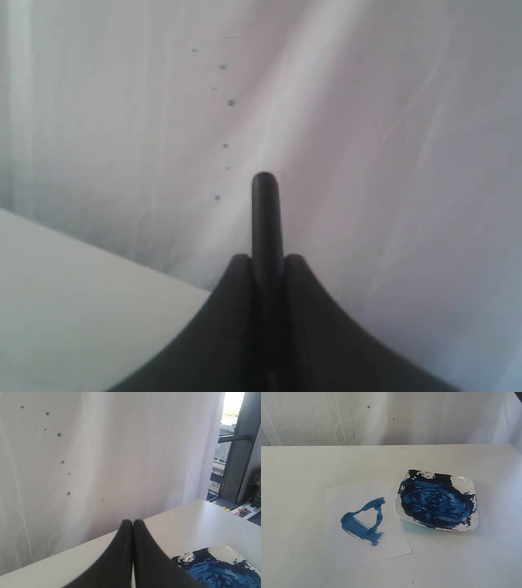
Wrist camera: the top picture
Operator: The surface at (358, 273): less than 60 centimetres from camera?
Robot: No
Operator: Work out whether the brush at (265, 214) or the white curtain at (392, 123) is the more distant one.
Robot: The white curtain, it's more distant.
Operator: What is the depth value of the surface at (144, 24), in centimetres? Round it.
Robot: It's 72 centimetres away.
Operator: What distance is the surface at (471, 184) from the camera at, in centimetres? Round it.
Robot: Estimated at 61 centimetres.
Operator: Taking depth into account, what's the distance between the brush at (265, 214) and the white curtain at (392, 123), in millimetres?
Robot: It's about 551 millimetres.
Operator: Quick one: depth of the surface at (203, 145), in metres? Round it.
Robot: About 0.75 metres from the camera.
